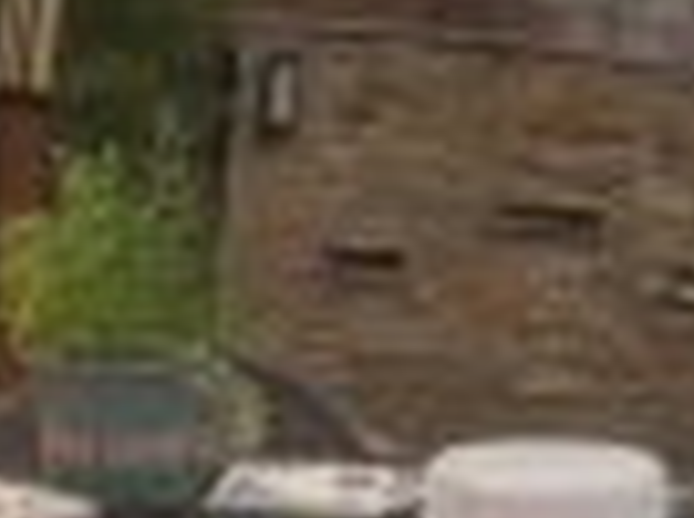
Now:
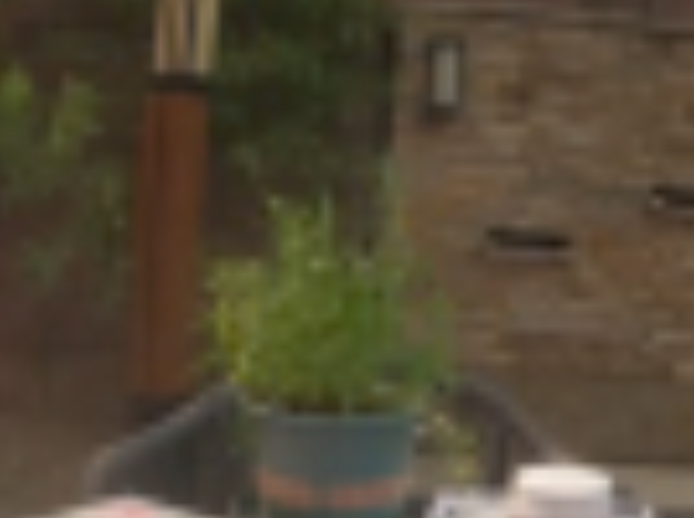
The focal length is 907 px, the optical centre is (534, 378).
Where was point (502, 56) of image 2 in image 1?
[340, 76]
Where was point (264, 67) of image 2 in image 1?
[100, 83]
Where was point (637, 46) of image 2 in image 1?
[474, 62]
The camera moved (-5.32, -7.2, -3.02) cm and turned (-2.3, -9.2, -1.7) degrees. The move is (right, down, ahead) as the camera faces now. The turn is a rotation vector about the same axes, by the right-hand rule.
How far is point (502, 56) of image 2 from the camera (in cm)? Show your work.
Same point in image 1: (340, 76)
Lens distortion: too large to triangulate
Depth by eye: about 316.3 cm
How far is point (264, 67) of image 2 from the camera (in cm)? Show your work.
Same point in image 1: (100, 83)
Lens distortion: too large to triangulate
Depth by eye: about 263.7 cm
